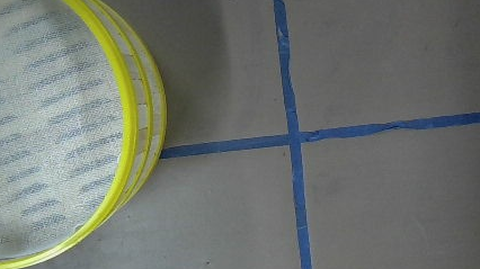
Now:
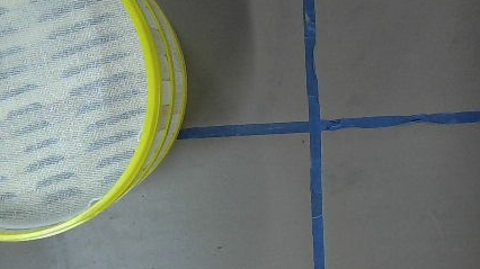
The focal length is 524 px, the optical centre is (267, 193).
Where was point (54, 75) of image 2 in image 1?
[32, 106]
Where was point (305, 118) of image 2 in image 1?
[285, 131]
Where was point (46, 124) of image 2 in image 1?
[27, 153]
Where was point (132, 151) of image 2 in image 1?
[112, 175]
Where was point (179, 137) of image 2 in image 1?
[161, 157]
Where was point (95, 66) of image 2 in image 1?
[71, 94]
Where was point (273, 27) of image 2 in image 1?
[247, 44]
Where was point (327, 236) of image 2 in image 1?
[313, 246]
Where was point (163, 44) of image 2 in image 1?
[138, 69]
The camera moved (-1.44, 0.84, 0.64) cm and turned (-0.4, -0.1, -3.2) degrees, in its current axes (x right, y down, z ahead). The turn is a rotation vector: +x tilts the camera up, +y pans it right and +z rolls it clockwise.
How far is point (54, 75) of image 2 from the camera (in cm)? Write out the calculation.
Same point in image 1: (32, 106)
Lens distortion: small
Corrected for the turn = (32, 106) rotated by (0.4, 0.1, 3.2) degrees = (38, 89)
Disparity in x = 38 - 54 = -16 px
Pixels from centre = 38 - 267 = -229 px
Depth = (focal length * move right - pixels from centre * move ahead) / disparity = (524 * (-1.44) - (-229) * 0.64) / (-16) = (-754.56 - (-146.56)) / (-16) = -608 / (-16) = 38.0 cm
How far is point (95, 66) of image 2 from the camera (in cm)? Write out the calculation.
Same point in image 1: (71, 94)
Lens distortion: small
Corrected for the turn = (71, 94) rotated by (0.4, 0.1, 3.2) degrees = (78, 79)
Disparity in x = 78 - 95 = -17 px
Pixels from centre = 78 - 267 = -189 px
Depth = (focal length * move right - pixels from centre * move ahead) / disparity = (524 * (-1.44) - (-189) * 0.64) / (-17) = (-754.56 - (-120.96)) / (-17) = -633.6 / (-17) = 37.3 cm
